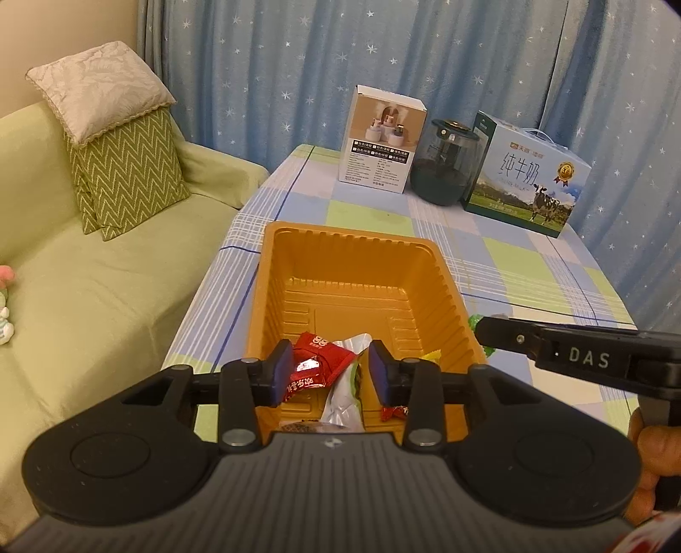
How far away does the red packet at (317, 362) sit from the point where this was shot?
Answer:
268 mm
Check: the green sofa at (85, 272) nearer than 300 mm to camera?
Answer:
no
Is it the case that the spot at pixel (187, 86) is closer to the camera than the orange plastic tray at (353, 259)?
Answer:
no
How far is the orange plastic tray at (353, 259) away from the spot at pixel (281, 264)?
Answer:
87 mm
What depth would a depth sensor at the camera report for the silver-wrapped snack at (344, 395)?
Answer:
251 mm
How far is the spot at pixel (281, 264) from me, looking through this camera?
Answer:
362 mm
